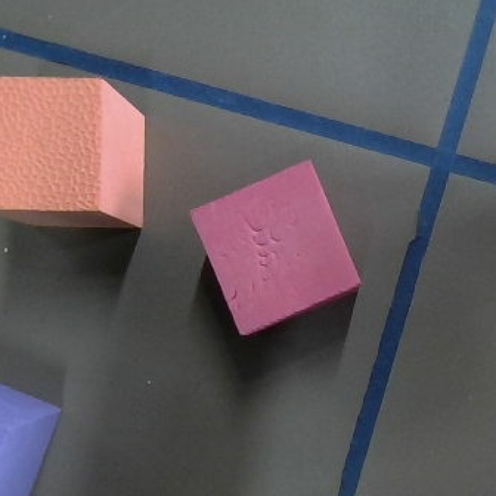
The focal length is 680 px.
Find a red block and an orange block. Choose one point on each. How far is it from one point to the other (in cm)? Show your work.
Red block: pixel (276, 247), depth ≈ 30.9 cm
Orange block: pixel (55, 145), depth ≈ 30.9 cm
Offset in the image plane ≈ 11.0 cm
Depth offset = 30.9 - 30.9 = 0.0 cm
Total distance = sqrt(offset in the image plane^2 + depth offset^2) = sqrt(11.0^2 + 0.0^2) = 11.0 cm
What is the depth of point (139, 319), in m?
0.371
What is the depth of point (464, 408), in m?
0.366
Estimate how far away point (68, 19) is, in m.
0.367
